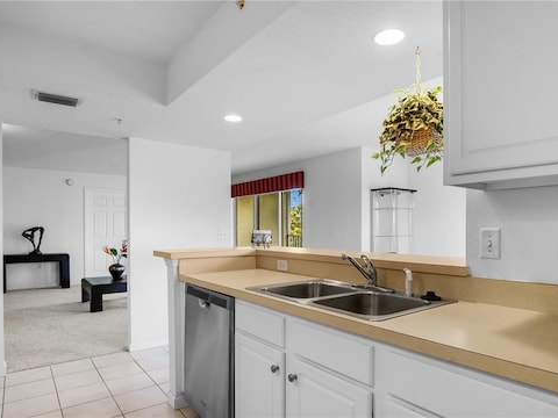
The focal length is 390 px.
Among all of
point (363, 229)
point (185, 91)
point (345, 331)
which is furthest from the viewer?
point (363, 229)

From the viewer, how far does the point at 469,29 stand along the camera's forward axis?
127cm

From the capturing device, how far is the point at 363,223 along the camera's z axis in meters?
5.60

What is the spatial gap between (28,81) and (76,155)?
388 centimetres

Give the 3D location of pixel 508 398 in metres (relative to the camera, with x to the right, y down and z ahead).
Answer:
(0.56, 0.46, 0.93)

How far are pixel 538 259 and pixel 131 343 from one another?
3503mm

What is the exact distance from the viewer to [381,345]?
1225 mm

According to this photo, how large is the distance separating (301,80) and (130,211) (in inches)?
91.5

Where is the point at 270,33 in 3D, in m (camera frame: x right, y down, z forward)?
(-0.04, -0.83, 1.81)

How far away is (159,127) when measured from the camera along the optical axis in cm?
349

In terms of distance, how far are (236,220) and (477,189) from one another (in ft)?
25.6

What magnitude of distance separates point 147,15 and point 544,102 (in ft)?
6.76

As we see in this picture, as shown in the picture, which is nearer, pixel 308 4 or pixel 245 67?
pixel 308 4

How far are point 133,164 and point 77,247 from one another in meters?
4.66

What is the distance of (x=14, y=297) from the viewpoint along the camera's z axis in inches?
250

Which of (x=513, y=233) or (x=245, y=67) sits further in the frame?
(x=245, y=67)

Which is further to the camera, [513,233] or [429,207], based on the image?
[429,207]

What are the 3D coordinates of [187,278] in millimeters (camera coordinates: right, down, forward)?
(-568, 432, 2406)

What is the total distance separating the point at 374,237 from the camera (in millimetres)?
5643

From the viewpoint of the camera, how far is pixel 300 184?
21.8 ft

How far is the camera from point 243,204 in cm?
887

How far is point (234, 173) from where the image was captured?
8.55m

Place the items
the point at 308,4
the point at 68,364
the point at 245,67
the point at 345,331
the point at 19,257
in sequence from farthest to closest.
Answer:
the point at 19,257
the point at 68,364
the point at 245,67
the point at 308,4
the point at 345,331
